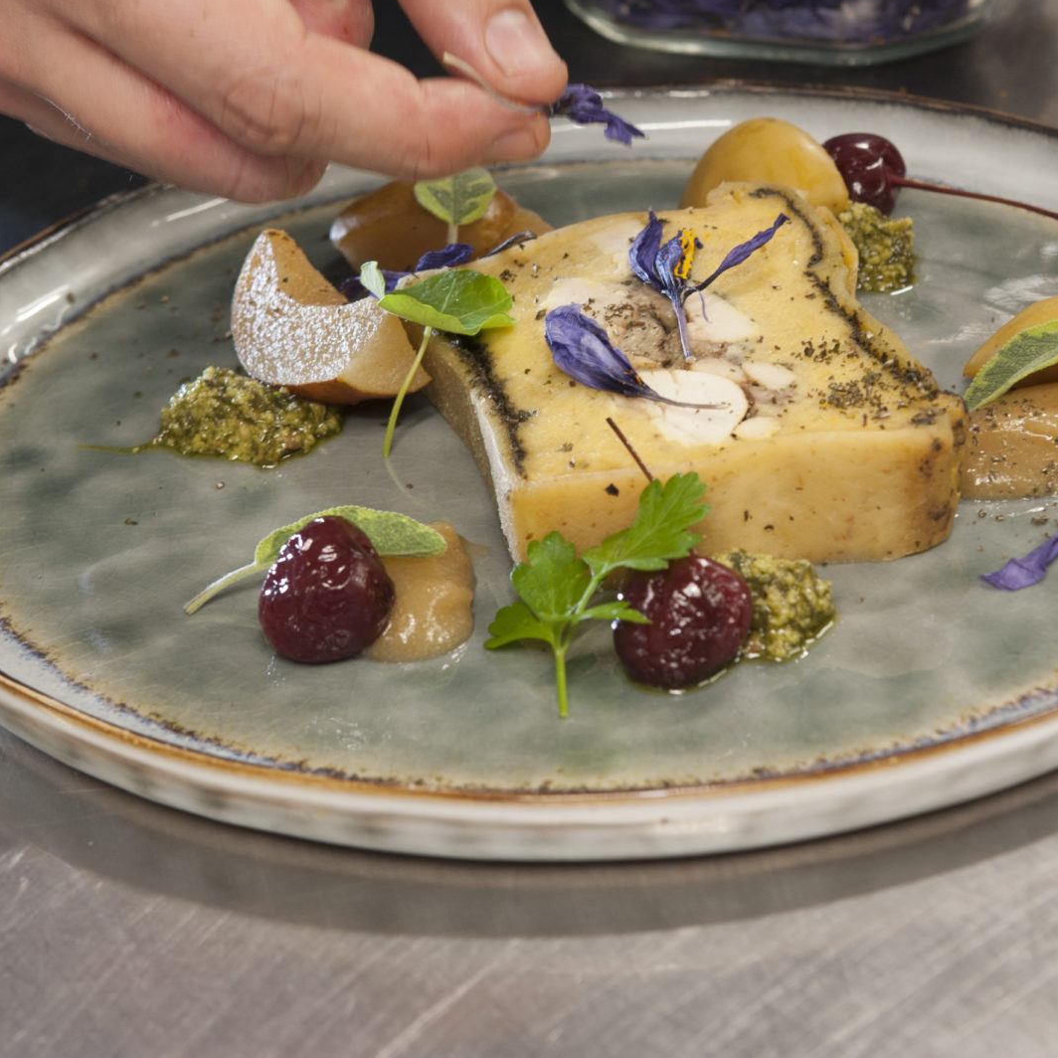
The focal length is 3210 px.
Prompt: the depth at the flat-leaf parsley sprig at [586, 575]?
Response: It's roughly 0.522 meters from the lens.

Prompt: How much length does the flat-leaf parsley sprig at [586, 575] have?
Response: It's 0.043 meters long.

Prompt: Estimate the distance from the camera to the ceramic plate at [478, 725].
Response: Roughly 0.508 meters.

